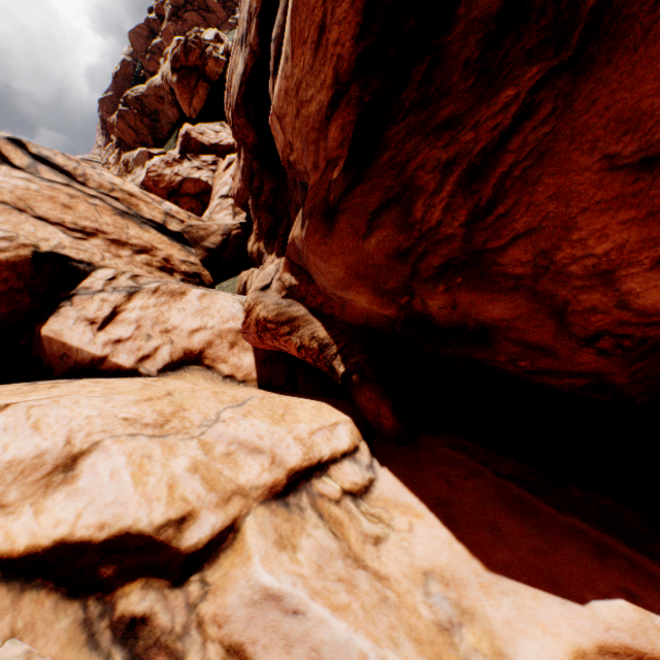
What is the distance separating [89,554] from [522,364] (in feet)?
25.9

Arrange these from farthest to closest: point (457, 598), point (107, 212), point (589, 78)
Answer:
point (107, 212) → point (457, 598) → point (589, 78)

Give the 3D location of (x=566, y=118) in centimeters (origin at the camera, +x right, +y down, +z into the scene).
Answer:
(298, -267, 416)

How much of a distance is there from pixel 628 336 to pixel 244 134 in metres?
13.5

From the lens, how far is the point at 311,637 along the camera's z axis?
436cm

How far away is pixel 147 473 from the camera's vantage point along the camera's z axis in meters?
6.25

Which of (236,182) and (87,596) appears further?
(236,182)

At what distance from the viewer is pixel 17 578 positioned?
5.09 m

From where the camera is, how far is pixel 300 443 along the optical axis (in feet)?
23.4

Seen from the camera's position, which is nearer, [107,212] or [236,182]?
[107,212]

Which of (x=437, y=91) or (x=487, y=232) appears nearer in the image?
(x=487, y=232)

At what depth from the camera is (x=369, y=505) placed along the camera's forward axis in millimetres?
6402

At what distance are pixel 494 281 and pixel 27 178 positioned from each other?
20590 mm

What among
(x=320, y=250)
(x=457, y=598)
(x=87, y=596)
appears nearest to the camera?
(x=457, y=598)

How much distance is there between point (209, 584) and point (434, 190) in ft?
23.4

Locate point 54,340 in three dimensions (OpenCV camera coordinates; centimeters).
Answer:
(-959, 38, 1148)

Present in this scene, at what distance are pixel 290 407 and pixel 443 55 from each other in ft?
25.0

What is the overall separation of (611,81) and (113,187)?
22.7m

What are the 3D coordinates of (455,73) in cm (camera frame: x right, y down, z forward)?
(197, -404, 520)

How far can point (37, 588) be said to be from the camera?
199 inches

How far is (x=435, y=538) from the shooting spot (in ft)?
17.7

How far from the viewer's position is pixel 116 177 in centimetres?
2072

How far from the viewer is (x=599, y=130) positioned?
149 inches
